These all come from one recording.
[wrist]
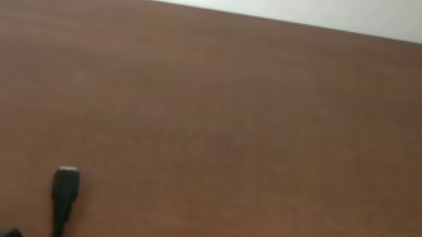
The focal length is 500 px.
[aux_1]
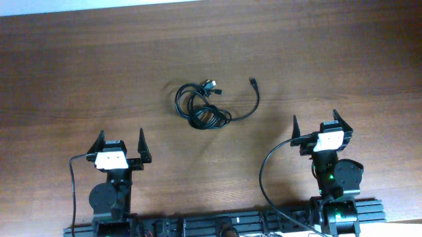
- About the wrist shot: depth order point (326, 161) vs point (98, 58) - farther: point (98, 58)
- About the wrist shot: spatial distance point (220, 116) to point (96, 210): 5.6 in
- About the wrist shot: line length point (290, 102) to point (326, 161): 3.3 in
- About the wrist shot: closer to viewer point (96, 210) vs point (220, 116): point (96, 210)
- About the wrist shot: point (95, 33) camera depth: 20.9 in
